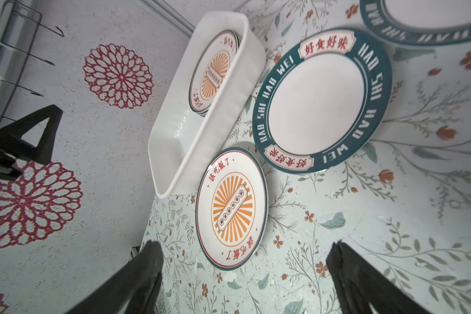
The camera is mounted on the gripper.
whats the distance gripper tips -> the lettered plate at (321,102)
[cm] ~19.3cm
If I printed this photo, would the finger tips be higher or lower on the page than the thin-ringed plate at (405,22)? Lower
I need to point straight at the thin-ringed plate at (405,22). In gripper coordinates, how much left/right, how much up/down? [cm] Right: 15.9cm, up: 11.8cm
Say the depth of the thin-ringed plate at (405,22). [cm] ~17.5cm
